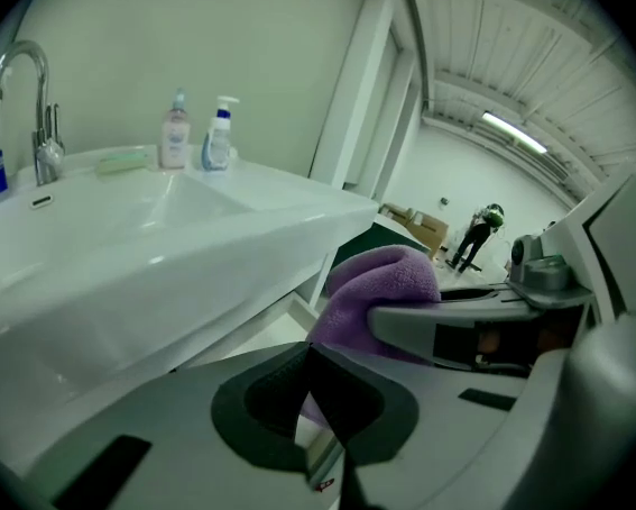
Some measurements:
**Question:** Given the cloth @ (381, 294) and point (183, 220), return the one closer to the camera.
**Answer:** cloth @ (381, 294)

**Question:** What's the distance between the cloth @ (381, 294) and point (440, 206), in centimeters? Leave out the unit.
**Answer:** 418

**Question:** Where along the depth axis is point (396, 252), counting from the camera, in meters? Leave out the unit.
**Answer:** 0.12

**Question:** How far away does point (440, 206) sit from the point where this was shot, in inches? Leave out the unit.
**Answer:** 126

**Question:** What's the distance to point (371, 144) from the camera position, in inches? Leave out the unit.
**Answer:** 69

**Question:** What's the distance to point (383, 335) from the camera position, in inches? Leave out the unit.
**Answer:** 4

